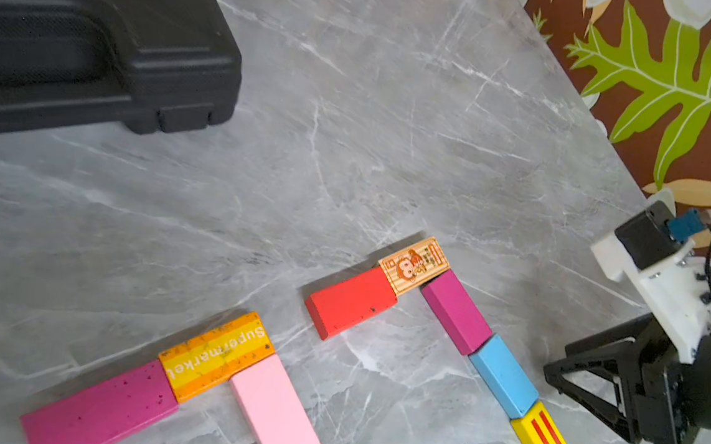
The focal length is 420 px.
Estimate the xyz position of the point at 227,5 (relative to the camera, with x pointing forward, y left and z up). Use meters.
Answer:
(0.394, 0.105, 0.169)

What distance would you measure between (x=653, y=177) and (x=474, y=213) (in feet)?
1.19

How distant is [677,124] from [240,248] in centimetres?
57.5

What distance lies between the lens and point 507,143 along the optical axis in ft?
1.51

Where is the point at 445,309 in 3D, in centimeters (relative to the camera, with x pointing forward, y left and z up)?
(31.6, -7.1, -6.5)

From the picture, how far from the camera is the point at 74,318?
0.803 ft

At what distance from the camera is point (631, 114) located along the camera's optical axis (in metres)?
0.58

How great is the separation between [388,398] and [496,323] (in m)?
0.12

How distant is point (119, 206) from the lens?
28.2 cm

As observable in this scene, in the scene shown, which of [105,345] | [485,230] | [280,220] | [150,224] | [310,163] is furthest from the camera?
[485,230]

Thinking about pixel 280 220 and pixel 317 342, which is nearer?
pixel 317 342

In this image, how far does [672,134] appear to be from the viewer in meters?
0.54

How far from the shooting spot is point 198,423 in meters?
0.24

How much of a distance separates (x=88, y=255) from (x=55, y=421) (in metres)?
0.09

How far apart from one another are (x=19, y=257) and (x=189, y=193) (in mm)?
95

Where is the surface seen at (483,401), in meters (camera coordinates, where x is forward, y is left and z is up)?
(0.307, -0.101, -0.133)

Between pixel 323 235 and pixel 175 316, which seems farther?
pixel 323 235

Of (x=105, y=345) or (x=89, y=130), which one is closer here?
(x=105, y=345)

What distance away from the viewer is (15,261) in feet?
0.81

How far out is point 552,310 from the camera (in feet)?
1.23

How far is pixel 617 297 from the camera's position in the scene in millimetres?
419

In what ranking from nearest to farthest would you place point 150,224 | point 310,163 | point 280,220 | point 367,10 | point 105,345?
point 105,345 < point 150,224 < point 280,220 < point 310,163 < point 367,10

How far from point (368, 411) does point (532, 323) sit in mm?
179
